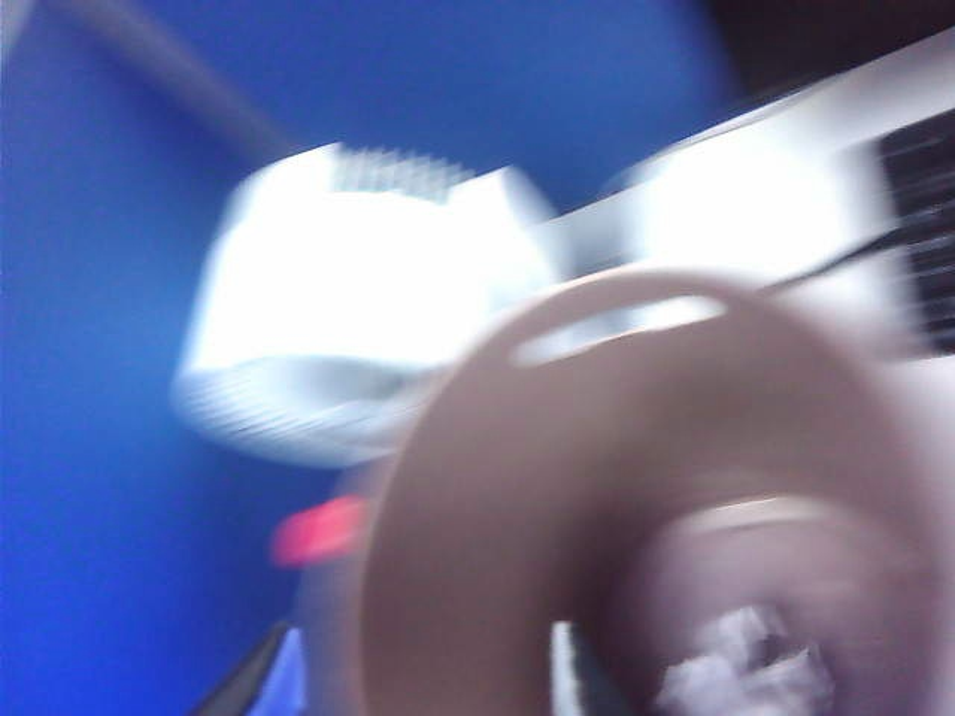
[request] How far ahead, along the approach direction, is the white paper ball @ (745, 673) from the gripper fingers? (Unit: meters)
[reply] 0.169 meters ahead.
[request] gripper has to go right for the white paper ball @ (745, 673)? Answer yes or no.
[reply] Yes.
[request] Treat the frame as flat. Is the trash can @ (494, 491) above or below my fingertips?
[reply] In the frame, the trash can @ (494, 491) is above the fingertips.
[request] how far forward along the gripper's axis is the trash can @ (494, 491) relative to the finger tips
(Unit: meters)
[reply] That'd be 0.178 meters.
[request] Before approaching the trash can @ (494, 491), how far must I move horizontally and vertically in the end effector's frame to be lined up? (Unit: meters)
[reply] It's 0.010 meters to the right and 0.124 meters down in the gripper's frame.
